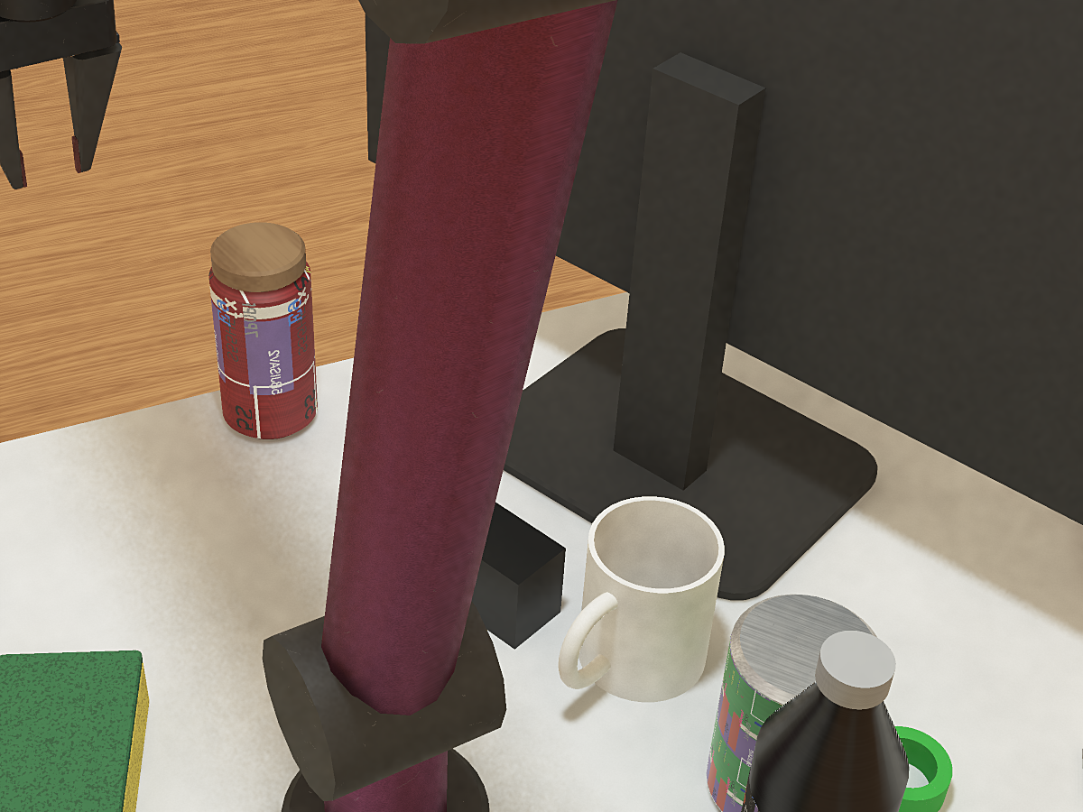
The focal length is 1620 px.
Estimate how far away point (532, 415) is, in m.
1.053
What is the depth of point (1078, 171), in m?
0.754
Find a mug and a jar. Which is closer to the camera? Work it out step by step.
Mug: pixel (639, 621), depth ≈ 84.6 cm
Jar: pixel (263, 329), depth ≈ 97.3 cm
Comparison: 84.6 < 97.3
Closer to the camera: mug
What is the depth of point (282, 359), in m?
0.992
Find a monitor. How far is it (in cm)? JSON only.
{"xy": [818, 259], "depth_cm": 88.1}
